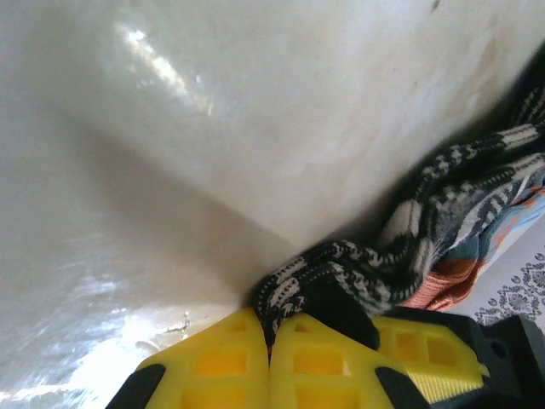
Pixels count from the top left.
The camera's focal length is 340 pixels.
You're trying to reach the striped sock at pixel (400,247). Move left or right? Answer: right
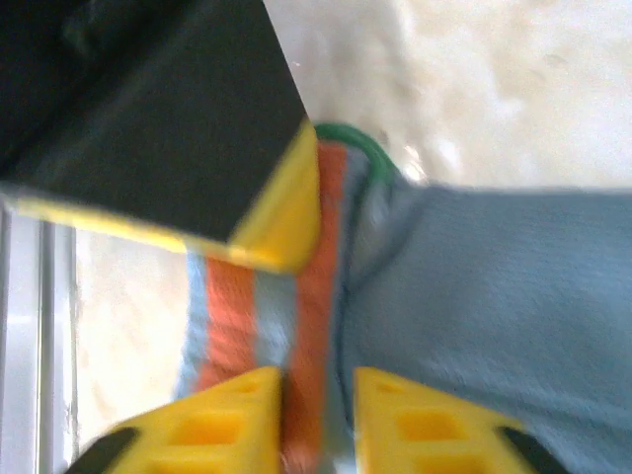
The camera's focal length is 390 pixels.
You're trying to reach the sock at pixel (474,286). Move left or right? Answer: right
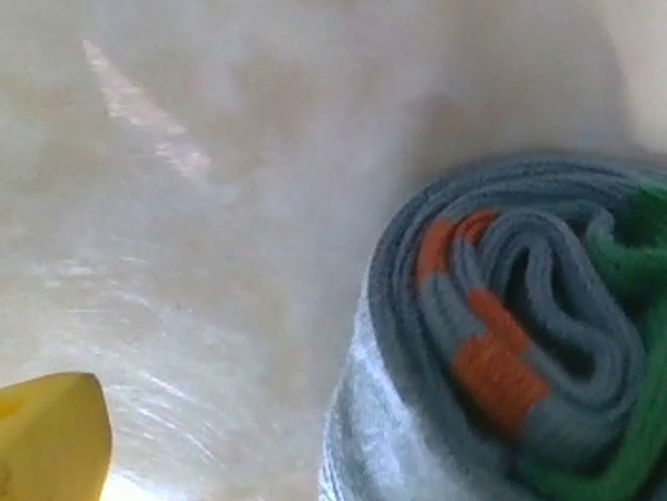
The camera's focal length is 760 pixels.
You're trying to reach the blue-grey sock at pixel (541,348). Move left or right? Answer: right
